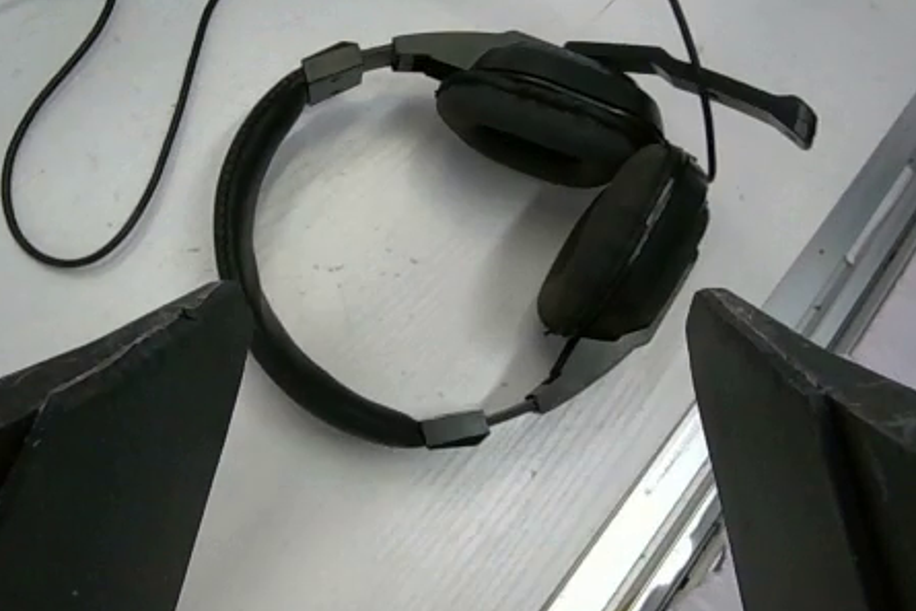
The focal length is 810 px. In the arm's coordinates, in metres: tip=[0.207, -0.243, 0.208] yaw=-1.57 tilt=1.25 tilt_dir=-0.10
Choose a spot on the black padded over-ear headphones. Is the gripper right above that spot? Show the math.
Black padded over-ear headphones: pixel (560, 114)
Where the gripper would land: (355, 407)
Offset right in the image ≈ 0.067 m
Offset up in the image ≈ 0.107 m
Image right, in the arm's axes = (cos(yaw), sin(yaw)) = (cos(-1.57), sin(-1.57)) = (0.001, -1.000)
Image up, in the arm's axes = (-sin(yaw), cos(yaw)) = (1.000, 0.001)
Move = offset right * image right + offset up * image up = 0.067 * (0.001, -1.000) + 0.107 * (1.000, 0.001) = (0.107, -0.067) m
New position = tip + move = (0.207, -0.243) + (0.107, -0.067) = (0.314, -0.310) m
Length of the move = sqrt(0.107^2 + (-0.067)^2) = 0.126 m
Lined up (within 0.02 m)? 0.126 >= 0.02, so no
